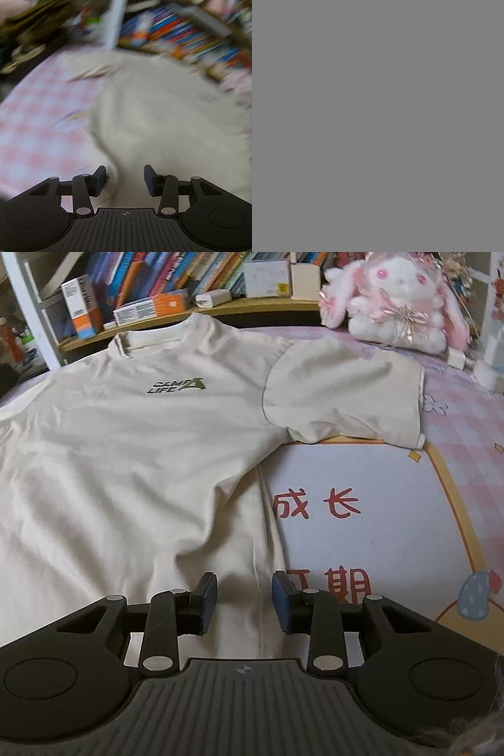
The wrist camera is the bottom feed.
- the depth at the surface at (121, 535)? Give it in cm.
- Approximately 19.3 centimetres.
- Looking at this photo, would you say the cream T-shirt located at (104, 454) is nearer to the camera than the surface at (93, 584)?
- No.
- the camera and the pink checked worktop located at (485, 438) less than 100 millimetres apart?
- No.
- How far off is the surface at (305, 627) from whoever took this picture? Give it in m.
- Approximately 0.093 metres.
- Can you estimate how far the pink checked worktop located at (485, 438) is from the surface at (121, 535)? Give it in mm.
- Approximately 356 millimetres.
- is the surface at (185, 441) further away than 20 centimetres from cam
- Yes.
